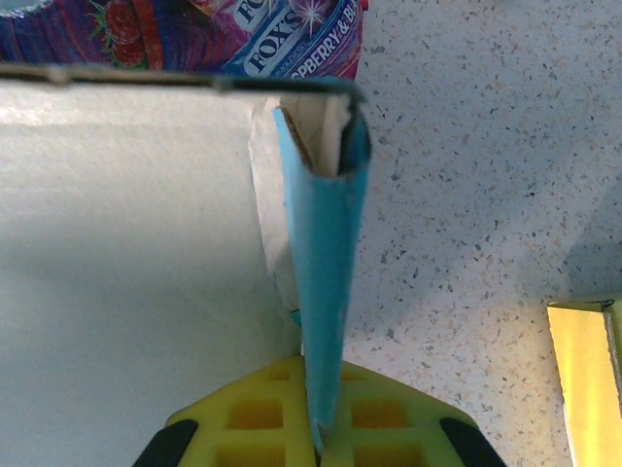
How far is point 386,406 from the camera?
71 millimetres

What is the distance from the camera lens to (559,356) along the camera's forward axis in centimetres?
17.0

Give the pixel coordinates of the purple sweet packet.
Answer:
[215,34]

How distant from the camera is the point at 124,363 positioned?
12.3 centimetres

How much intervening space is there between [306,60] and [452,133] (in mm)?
86

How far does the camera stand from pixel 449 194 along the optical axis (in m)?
0.175

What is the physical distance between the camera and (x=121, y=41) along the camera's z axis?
12.2 centimetres

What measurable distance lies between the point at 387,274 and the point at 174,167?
0.094 meters

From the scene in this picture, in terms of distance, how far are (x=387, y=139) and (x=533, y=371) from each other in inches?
4.95

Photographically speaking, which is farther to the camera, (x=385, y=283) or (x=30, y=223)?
(x=385, y=283)

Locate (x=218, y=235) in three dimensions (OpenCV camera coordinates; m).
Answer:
(-0.031, 0.000, 0.125)

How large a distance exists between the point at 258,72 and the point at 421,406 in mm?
112

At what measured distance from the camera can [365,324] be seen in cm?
15.7

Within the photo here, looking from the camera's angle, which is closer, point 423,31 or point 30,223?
point 30,223

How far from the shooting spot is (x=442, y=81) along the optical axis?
0.183 m

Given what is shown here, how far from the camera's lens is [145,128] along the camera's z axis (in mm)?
124

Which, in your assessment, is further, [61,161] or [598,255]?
[598,255]

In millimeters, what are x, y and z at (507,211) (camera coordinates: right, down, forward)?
(94, -12, 182)
